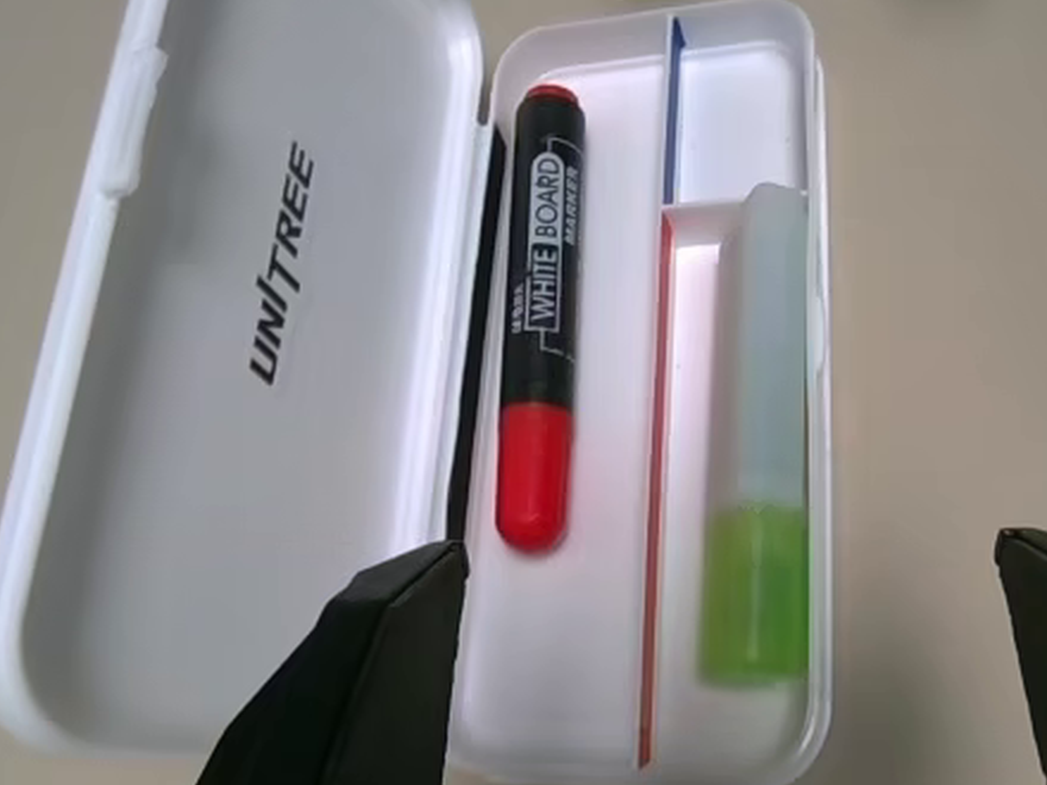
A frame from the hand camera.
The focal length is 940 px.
Looking at the red marker near x=548, y=127 and the lid near x=241, y=429, the camera sits closer to the lid.
